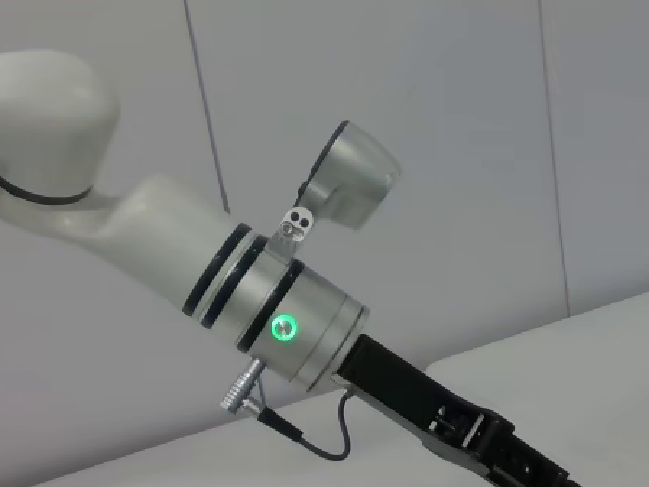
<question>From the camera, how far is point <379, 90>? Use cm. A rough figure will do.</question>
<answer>Roughly 85 cm</answer>
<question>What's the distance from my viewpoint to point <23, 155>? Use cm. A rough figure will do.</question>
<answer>Roughly 47 cm</answer>
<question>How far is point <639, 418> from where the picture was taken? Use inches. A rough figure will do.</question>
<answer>Roughly 29 in</answer>
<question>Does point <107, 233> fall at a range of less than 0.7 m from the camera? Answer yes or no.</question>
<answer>Yes</answer>
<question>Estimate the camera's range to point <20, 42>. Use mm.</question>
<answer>Roughly 731 mm</answer>
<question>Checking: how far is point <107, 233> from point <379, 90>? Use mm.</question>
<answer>Roughly 422 mm</answer>
